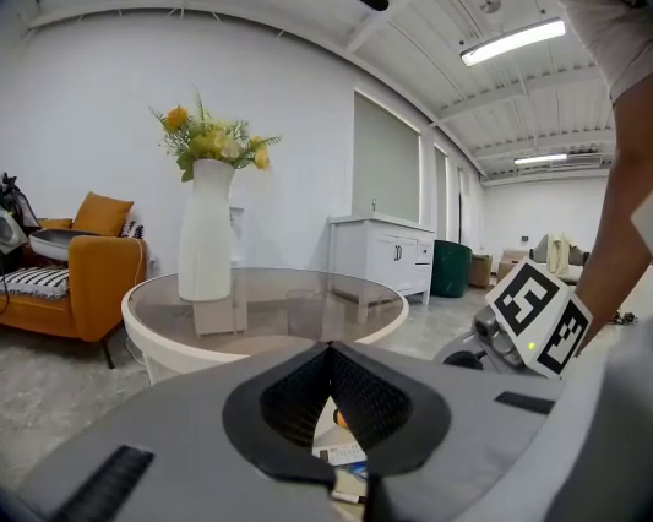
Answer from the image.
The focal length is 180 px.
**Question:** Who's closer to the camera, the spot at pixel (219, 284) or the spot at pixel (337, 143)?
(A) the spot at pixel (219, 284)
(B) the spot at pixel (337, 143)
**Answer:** A

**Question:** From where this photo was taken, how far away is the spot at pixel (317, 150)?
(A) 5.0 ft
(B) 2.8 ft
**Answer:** A

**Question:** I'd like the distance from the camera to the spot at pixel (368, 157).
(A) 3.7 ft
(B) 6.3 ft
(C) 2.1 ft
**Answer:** B

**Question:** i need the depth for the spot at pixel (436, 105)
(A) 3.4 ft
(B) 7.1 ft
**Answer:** B

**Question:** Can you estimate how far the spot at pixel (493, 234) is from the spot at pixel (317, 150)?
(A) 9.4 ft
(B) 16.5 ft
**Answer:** B

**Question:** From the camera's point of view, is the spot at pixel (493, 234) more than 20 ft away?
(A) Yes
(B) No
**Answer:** B

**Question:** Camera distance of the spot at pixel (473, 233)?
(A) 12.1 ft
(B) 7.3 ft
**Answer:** A

